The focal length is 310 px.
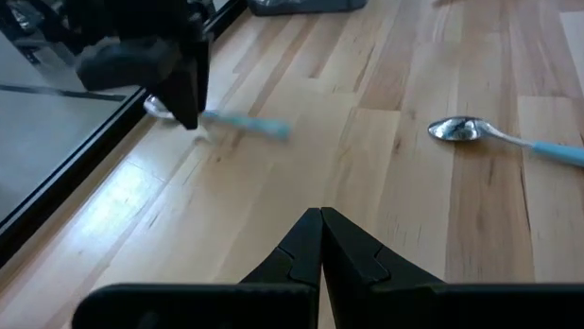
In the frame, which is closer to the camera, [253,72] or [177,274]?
[177,274]

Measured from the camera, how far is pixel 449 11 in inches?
14.23

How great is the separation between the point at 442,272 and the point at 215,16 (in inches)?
17.99

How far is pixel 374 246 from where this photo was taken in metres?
0.07

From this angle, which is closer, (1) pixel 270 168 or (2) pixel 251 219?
(2) pixel 251 219

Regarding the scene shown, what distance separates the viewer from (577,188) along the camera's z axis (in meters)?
0.19

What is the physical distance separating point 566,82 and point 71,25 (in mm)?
395

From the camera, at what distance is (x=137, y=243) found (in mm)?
231

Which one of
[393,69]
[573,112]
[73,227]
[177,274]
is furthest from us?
[393,69]

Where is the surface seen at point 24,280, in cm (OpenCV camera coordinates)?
(-20.2, 8.7, 22.9)

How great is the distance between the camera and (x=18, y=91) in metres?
2.76

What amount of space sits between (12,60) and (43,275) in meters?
4.29

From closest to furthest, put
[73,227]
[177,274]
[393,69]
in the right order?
[177,274] < [73,227] < [393,69]

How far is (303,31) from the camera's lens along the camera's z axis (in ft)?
1.33

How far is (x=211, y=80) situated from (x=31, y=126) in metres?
2.65

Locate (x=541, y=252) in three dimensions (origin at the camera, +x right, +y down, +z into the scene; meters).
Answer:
(0.139, 0.049, 0.167)

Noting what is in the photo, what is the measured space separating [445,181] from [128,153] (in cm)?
28.9

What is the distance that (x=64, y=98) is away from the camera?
246.0 cm

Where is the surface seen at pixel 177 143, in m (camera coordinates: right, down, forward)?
(-0.113, -0.021, 0.303)

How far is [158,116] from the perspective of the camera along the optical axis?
34.0 cm

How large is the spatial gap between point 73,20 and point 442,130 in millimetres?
294

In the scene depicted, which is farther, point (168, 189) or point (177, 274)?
point (168, 189)

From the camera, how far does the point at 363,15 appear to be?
40.1 cm
